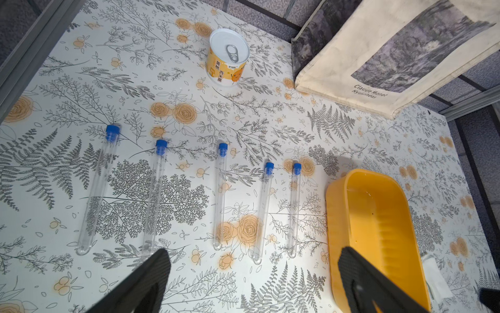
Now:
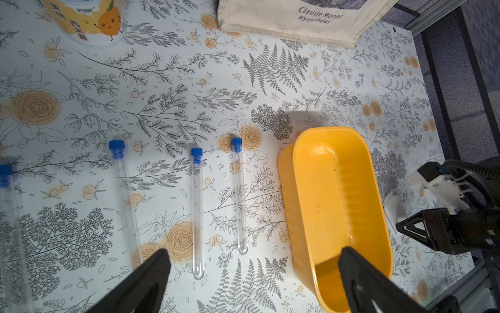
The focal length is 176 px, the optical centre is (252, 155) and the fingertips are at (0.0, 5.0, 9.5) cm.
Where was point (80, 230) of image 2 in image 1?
[189, 196]
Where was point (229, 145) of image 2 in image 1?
[291, 168]
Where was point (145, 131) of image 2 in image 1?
[239, 143]
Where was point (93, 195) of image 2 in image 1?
[201, 175]
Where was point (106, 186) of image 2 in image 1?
[210, 172]
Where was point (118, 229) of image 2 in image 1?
[211, 204]
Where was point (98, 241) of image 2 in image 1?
[197, 208]
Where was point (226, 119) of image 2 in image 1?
[291, 148]
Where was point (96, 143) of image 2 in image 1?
[210, 143]
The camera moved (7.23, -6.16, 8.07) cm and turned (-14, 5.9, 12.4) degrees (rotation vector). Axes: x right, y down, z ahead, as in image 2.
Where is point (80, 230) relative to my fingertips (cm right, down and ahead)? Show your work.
In image 1: (189, 196)
Lens distortion: small
With the camera's turn undone = (189, 196) rotated by (14, -5.9, -12.4) degrees = (176, 168)
Shift in x = 176 − 80 = 96 px
Pixels from centre = 176 − 252 = -76 px
Depth = (focal length × move right − pixels from centre × move ahead) ÷ shift = (176 × 7.23 − (-76) × 8.07) ÷ 96 = (1272.48 − (-613.32)) ÷ 96 = 1885.8 ÷ 96 = 19.6 cm
Right of the camera ≈ -19.3 cm
Down from the camera ≈ 7.8 cm
Offset = (right, down, depth) − fingertips = (-19.3, 7.8, 19.6) − (0.0, 5.0, 9.5) = (-19.3, 2.8, 10.1) cm
Would the fingertips close on that exact spot? no
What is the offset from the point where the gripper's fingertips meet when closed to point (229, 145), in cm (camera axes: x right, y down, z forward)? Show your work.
In image 1: (291, 168)
Lens distortion: small
With the camera's turn undone = (291, 168) rotated by (14, -5.9, -12.4) degrees = (270, 118)
Shift in x = 270 − 229 = 41 px
Pixels from centre = 270 − 252 = 18 px
Depth = (focal length × move right − pixels from centre × move ahead) ÷ shift = (176 × 7.23 − 18 × 8.07) ÷ 41 = (1272.48 − 145.26) ÷ 41 = 1127.22 ÷ 41 = 27.5 cm
Right of the camera ≈ -3.5 cm
Down from the camera ≈ -1.4 cm
Offset = (right, down, depth) − fingertips = (-3.5, -1.4, 27.5) − (0.0, 5.0, 9.5) = (-3.5, -6.4, 18.0) cm
Would the fingertips close on that exact spot? no
